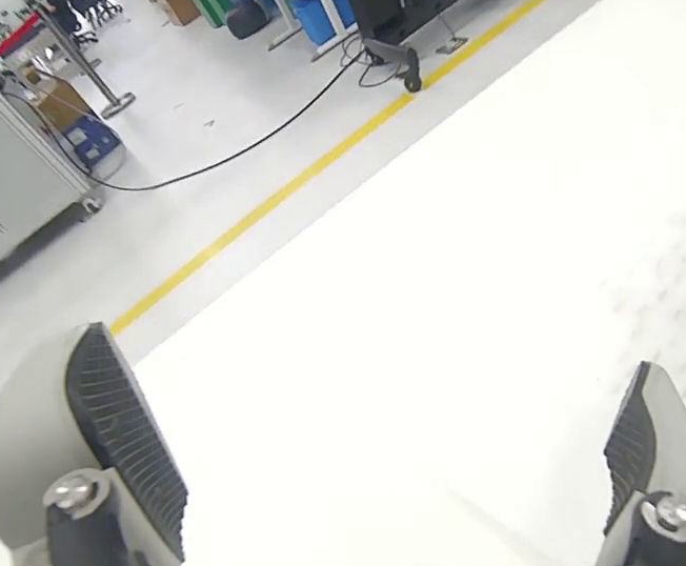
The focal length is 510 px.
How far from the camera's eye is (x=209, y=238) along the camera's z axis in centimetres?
217.0

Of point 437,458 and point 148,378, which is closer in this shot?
point 437,458

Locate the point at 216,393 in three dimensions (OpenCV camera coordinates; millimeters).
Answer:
(-95, 83, 379)

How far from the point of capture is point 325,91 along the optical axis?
8.910ft

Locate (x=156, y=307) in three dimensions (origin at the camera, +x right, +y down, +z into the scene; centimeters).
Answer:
(-71.4, 9.8, 199.7)

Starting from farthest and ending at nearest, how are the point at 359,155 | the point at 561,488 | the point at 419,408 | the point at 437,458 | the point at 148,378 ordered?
the point at 359,155 > the point at 148,378 > the point at 419,408 > the point at 437,458 > the point at 561,488

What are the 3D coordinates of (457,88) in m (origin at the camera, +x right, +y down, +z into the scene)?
(0.464, -0.784, 2.093)

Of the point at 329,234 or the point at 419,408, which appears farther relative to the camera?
the point at 329,234

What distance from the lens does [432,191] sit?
422 mm

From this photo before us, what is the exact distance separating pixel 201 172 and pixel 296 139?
1.846 feet

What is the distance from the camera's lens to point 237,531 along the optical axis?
0.948ft

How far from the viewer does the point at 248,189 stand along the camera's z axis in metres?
2.322

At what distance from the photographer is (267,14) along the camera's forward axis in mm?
4403

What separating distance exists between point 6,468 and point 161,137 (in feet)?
12.031

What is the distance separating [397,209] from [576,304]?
0.608 feet

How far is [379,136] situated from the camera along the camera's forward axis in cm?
211.4

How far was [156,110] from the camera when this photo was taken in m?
3.944

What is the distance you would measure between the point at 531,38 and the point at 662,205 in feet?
6.891

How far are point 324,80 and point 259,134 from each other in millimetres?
463

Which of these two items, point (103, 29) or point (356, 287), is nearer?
point (356, 287)

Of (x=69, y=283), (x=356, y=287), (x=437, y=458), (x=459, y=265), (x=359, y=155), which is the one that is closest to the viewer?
(x=437, y=458)

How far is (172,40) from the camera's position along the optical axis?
553.2 centimetres

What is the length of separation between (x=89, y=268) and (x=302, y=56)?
180.7 cm
